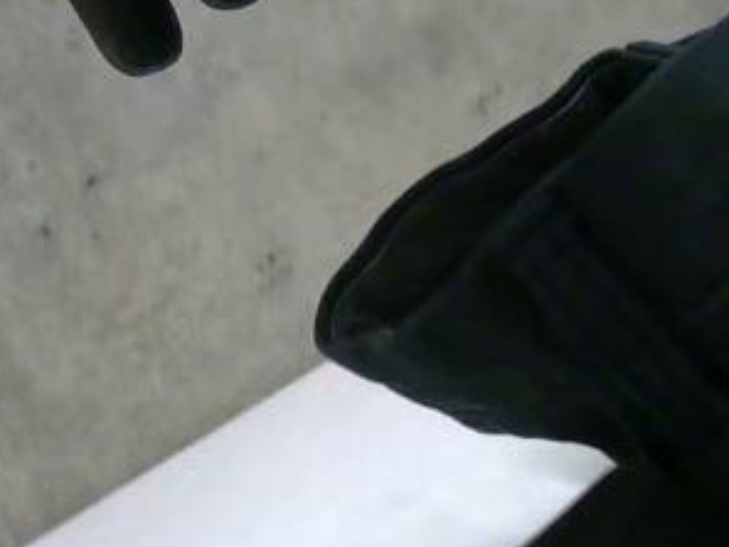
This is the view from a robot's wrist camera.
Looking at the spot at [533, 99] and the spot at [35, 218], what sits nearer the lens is the spot at [35, 218].
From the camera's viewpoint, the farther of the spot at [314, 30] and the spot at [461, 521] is the spot at [314, 30].
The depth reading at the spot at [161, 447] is 61 cm.
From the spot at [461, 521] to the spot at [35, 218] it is 34 cm.
